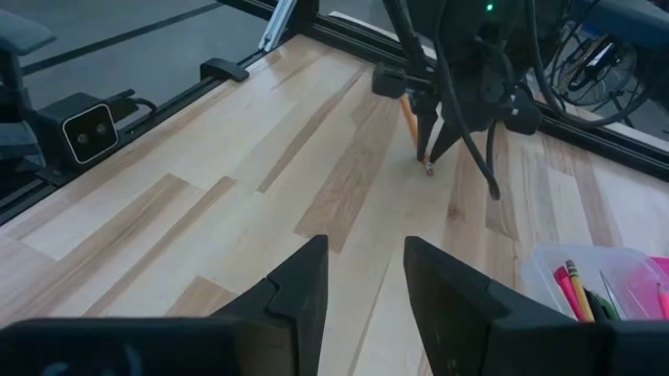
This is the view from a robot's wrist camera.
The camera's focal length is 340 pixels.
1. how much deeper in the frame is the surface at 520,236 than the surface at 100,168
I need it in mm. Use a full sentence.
The depth of the surface at 520,236 exceeds that of the surface at 100,168 by 69 millimetres.
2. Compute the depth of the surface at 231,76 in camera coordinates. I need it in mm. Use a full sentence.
Along the camera's viewing axis, the surface at 231,76 is 458 millimetres out.
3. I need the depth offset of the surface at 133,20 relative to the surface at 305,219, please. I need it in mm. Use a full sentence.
The surface at 133,20 sits deeper in the scene than the surface at 305,219, by 1981 millimetres.
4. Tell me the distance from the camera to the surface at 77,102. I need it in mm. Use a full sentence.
Measured from the camera, the surface at 77,102 is 285 millimetres away.
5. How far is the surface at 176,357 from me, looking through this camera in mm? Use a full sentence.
The depth at the surface at 176,357 is 36 millimetres.
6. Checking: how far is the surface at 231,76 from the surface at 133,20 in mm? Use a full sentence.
The distance of the surface at 231,76 from the surface at 133,20 is about 2438 millimetres.
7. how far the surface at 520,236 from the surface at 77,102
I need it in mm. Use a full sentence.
Measured point to point, the surface at 520,236 and the surface at 77,102 are 450 millimetres apart.
